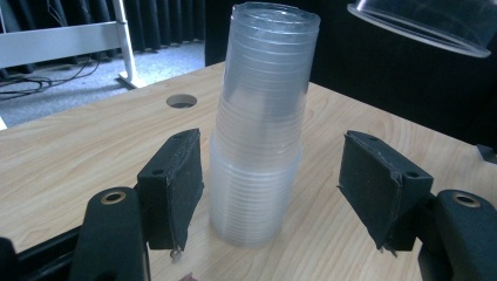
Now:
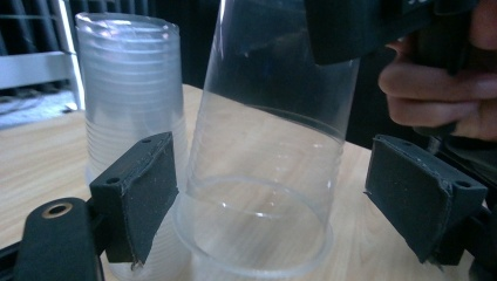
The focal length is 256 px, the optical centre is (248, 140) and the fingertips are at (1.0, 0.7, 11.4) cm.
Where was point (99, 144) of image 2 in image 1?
[229, 121]
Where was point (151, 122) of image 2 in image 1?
[278, 108]
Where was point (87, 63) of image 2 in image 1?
[234, 50]
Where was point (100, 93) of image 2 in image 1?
[240, 78]
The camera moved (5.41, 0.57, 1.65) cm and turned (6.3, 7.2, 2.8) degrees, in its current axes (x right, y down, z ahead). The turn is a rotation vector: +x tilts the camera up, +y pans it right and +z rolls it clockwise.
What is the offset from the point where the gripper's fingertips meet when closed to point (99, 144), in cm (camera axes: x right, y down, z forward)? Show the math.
In image 1: (229, 121)
Lens distortion: small
With the camera's turn undone = (229, 121) rotated by (-6.3, -7.2, -2.8) degrees = (196, 151)
Disparity in x = 196 − 99 = 97 px
Pixels from centre = 196 − 248 = -52 px
Depth = (focal length × move right − pixels from centre × move ahead) ÷ disparity = (256 × 5.41 − (-52) × 1.65) ÷ 97 = (1384.96 − (-85.8)) ÷ 97 = 1470.76 ÷ 97 = 15.2 cm
Right of the camera ≈ -9.0 cm
Down from the camera ≈ 0.2 cm
Offset = (right, down, depth) − fingertips = (-9.0, 0.2, 15.2) − (1.0, 0.7, 11.4) = (-10.0, -0.5, 3.8) cm
Between the fingers? no
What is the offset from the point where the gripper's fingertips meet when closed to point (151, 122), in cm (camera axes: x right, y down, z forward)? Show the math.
In image 1: (278, 108)
Lens distortion: small
With the camera's turn undone = (278, 108) rotated by (-6.3, -7.2, -2.8) degrees = (245, 136)
Disparity in x = 245 − 151 = 94 px
Pixels from centre = 245 − 248 = -3 px
Depth = (focal length × move right − pixels from centre × move ahead) ÷ disparity = (256 × 5.41 − (-3) × 1.65) ÷ 94 = (1384.96 − (-4.95)) ÷ 94 = 1389.91 ÷ 94 = 14.8 cm
Right of the camera = (x − centre x) × depth ÷ focal length = (151 − 248) × 14.8 ÷ 256 = -5.6 cm
Down from the camera = (y − centre y) × depth ÷ focal length = (122 − 140) × 14.8 ÷ 256 = -1.0 cm
Offset = (right, down, depth) − fingertips = (-5.6, -1.0, 14.8) − (1.0, 0.7, 11.4) = (-6.6, -1.7, 3.4) cm
Between the fingers? no
